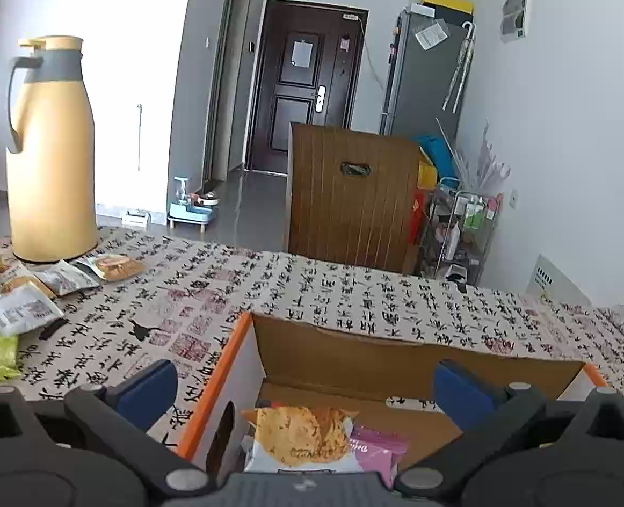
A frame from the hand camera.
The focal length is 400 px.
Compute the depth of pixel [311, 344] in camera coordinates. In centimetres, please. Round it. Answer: That's 32 cm.
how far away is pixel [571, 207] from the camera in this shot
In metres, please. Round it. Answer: 1.23 m, roughly.
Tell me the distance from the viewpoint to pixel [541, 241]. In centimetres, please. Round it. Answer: About 143 cm.
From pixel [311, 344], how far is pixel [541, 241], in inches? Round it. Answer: ~57 in
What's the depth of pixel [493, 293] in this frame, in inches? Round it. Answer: Around 23 in.
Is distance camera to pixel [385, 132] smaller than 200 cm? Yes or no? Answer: No
